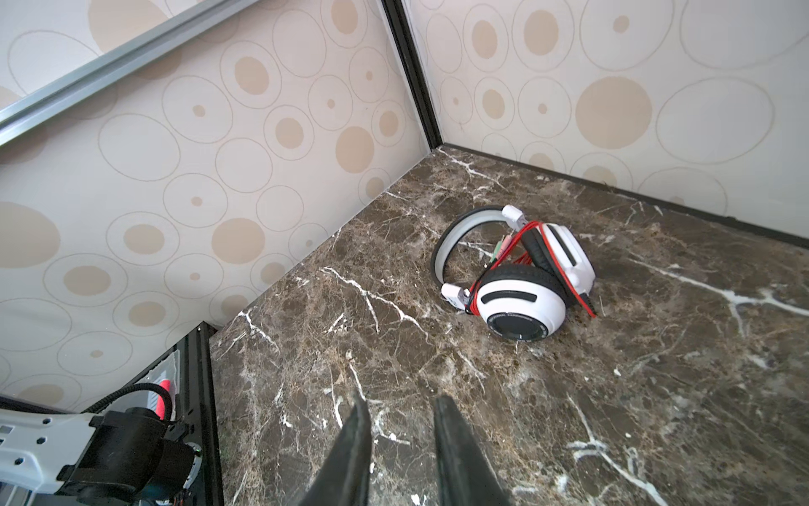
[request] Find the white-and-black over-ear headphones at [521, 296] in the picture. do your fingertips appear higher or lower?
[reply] Lower.
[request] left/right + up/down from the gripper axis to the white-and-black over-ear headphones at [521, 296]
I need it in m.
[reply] Right by 0.128 m; down by 0.090 m.
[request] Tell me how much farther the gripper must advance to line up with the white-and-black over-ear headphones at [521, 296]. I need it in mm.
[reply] 186 mm.
